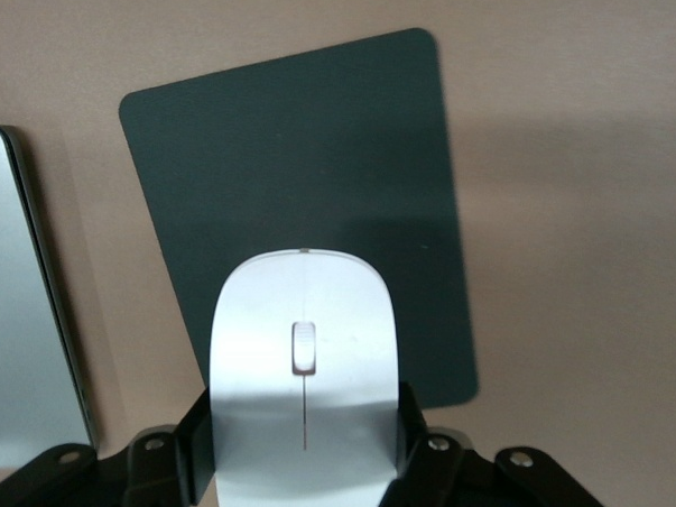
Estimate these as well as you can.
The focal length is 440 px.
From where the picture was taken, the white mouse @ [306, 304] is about 0.13 m away.
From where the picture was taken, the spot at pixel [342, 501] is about 0.14 m away.
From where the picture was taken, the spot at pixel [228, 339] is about 0.13 m away.
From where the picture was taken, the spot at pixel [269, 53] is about 0.21 m away.
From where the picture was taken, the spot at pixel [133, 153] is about 0.23 m away.
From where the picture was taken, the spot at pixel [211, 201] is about 0.23 m away.
